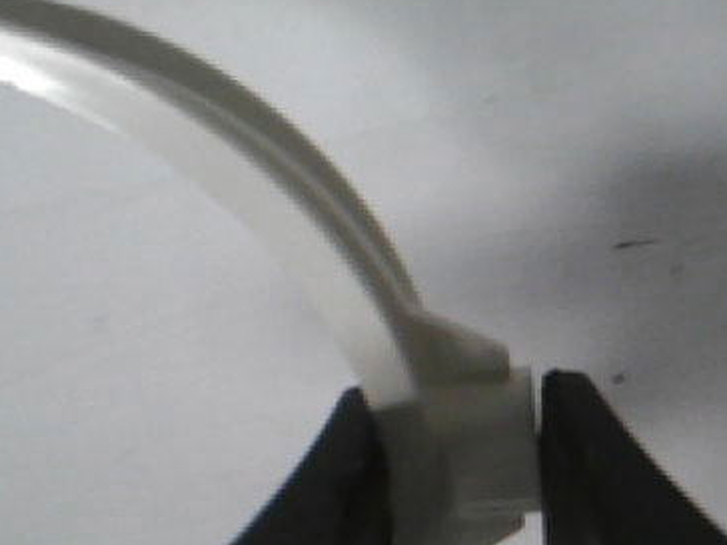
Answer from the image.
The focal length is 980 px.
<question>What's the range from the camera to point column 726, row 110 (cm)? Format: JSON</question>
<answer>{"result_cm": 17.0}</answer>
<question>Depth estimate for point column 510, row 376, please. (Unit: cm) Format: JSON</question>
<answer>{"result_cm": 11.0}</answer>
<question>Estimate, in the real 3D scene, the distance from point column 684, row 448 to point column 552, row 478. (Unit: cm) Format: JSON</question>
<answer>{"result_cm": 11.2}</answer>
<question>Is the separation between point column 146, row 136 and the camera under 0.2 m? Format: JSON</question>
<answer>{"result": true}</answer>
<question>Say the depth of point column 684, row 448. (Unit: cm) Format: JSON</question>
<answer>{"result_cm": 19.1}</answer>
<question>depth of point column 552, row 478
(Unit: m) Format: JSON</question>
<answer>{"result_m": 0.090}</answer>
